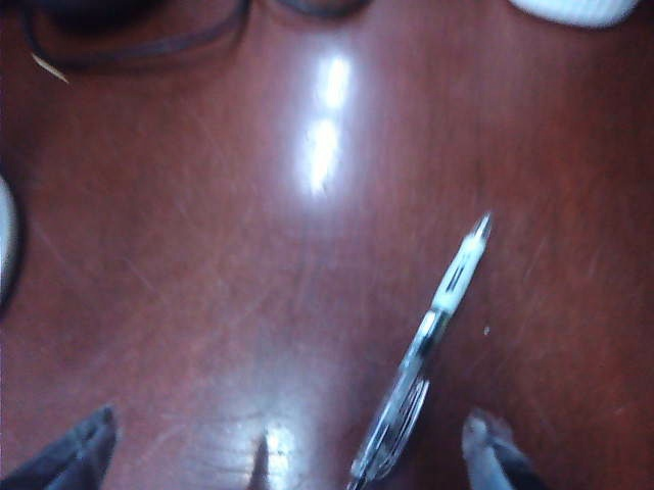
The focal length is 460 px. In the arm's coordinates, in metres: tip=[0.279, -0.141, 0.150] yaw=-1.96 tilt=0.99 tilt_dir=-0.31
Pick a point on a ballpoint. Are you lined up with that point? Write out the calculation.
Ballpoint: pixel (424, 351)
Spot straight below the gripper: (342, 460)
Offset right in the image ≈ 0.037 m
Offset up in the image ≈ 0.045 m
Image right, in the arm's axes = (cos(yaw), sin(yaw)) = (cos(-1.96), sin(-1.96)) = (-0.379, -0.925)
Image up, in the arm's axes = (-sin(yaw), cos(yaw)) = (0.925, -0.379)
Move = offset right · image right + offset up · image up = 0.037 · (-0.379, -0.925) + 0.045 · (0.925, -0.379) = (0.028, -0.051) m
New position = tip + move = (0.279, -0.141) + (0.028, -0.051) = (0.307, -0.192) m
Distance to move = √(0.028² + (-0.051)²) = 0.058 m
Lined up (within 0.02 m)? 0.058 ≥ 0.02, so no
